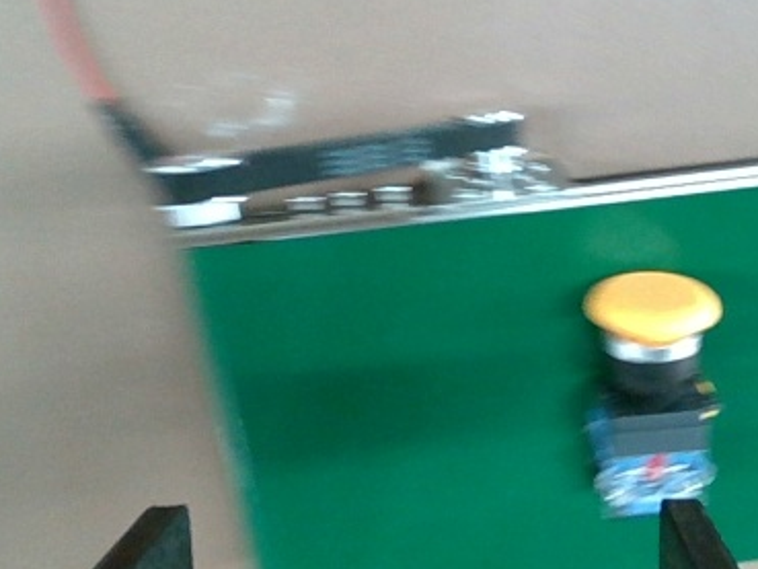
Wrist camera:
Figure out the length of the yellow-capped button. Use centimeters. Round it. 5 cm
Would the yellow-capped button go between two walls 1.4 cm apart? no
